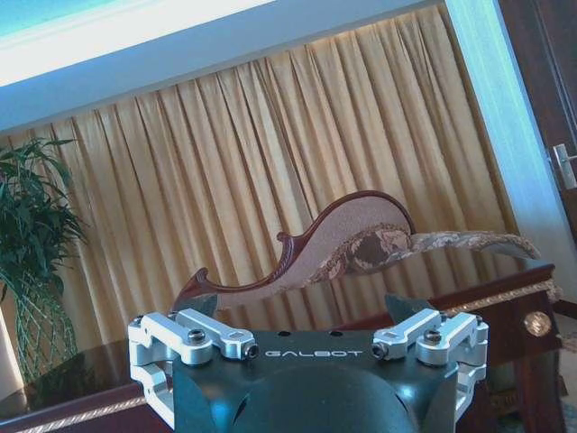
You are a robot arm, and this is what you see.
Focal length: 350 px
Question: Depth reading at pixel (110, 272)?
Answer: 2.81 m

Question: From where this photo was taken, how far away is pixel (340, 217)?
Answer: 2.21 m

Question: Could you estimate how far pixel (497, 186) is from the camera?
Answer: 2.72 m

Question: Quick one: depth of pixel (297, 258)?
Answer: 2.24 m

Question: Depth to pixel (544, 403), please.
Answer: 0.68 m

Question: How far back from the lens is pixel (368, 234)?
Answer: 1.96 m

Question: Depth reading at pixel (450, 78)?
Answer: 2.78 m

